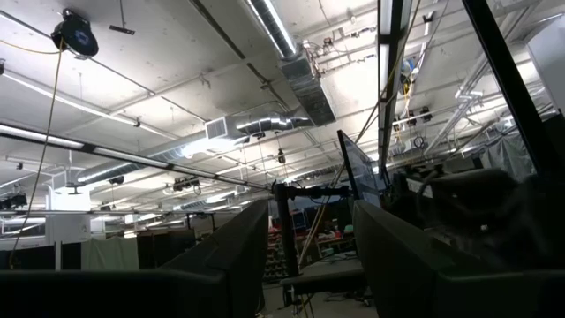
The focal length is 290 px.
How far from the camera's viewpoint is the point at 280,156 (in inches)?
214.67

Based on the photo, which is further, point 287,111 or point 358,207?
point 287,111

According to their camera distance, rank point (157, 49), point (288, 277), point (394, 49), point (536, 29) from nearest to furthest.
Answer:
point (288, 277)
point (394, 49)
point (157, 49)
point (536, 29)

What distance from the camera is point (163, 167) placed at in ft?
14.299

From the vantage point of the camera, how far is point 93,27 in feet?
7.531

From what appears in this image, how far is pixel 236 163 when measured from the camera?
547.8 cm

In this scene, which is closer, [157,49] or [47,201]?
[157,49]

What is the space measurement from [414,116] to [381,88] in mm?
2493

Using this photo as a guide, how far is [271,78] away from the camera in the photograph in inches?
133.42

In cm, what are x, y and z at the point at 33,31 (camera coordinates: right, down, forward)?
(-195.8, -101.7, 220.9)

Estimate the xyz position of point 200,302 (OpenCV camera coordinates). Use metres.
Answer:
(-0.013, 0.021, 0.043)

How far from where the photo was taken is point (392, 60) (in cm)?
219.2

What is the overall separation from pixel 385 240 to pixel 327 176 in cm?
557.3

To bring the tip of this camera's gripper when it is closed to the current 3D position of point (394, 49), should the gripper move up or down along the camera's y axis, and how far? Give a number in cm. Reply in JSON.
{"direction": "up", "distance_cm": 83.6}

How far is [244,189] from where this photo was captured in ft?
18.101

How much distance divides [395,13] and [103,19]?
220.0 centimetres

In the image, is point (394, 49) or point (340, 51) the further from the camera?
point (340, 51)

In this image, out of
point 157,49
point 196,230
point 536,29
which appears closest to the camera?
point 157,49

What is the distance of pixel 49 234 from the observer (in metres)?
4.328

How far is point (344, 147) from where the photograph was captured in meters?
1.084

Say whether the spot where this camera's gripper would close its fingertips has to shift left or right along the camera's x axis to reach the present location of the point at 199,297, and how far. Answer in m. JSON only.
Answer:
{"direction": "left", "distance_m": 0.023}

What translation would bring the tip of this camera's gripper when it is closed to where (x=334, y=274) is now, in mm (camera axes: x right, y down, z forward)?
(182, 421, 1006)

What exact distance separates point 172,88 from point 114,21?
96.9 centimetres

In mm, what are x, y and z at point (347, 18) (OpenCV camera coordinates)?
(594, -1361, 2711)

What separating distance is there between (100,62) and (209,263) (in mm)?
3234

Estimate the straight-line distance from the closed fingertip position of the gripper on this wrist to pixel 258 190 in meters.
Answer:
5.459

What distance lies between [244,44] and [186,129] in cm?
174.5
